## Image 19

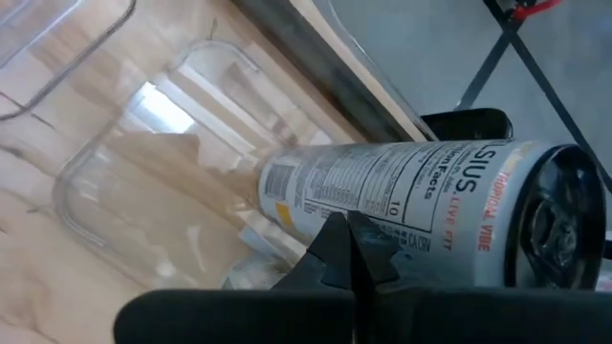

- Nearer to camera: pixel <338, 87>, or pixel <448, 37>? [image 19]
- pixel <338, 87>
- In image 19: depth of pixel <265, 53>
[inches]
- 8.2 inches
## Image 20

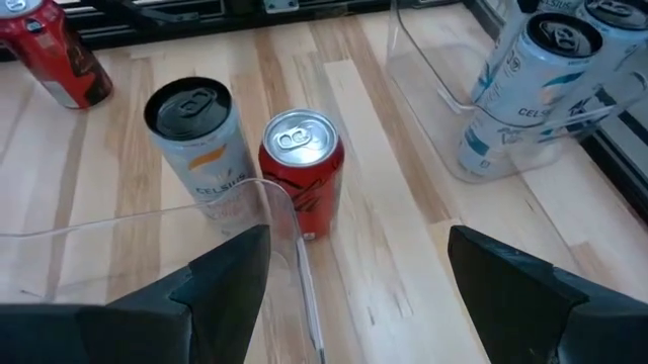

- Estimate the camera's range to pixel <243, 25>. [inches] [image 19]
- 8.0 inches
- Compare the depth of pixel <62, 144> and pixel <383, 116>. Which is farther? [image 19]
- pixel <383, 116>
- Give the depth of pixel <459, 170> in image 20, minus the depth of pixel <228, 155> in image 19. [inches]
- 6.7 inches
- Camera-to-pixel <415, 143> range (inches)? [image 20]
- 15.6 inches
